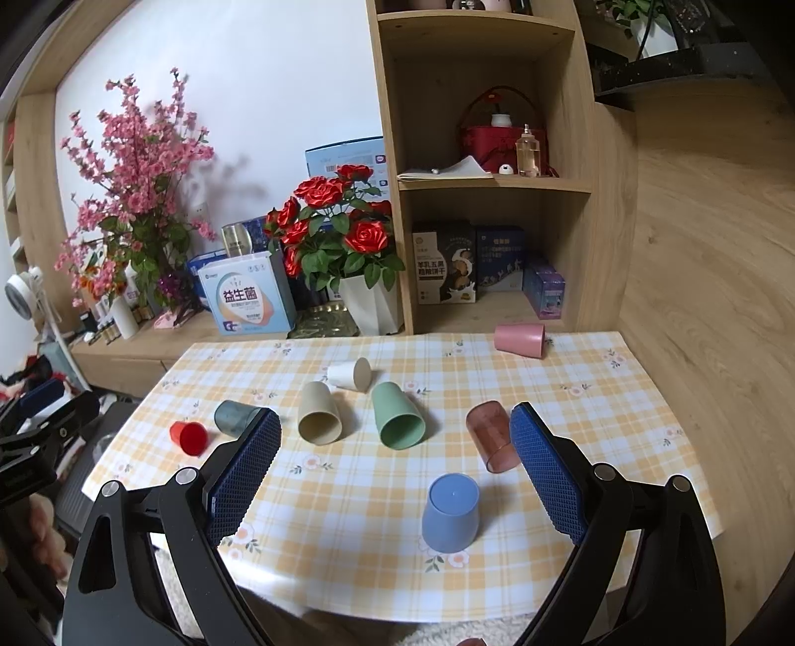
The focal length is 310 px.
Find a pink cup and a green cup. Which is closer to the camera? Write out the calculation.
Pink cup: pixel (522, 339), depth ≈ 58.9 cm
Green cup: pixel (401, 431), depth ≈ 47.8 cm
Compare the depths: 47.8 < 58.9
Closer: green cup
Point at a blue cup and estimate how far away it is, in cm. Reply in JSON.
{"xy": [451, 519], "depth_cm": 25.9}
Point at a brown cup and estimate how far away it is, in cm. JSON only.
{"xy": [487, 420], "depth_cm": 40.5}
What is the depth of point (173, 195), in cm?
88.3
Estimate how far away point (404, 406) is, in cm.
44.6
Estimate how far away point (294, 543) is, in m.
0.321
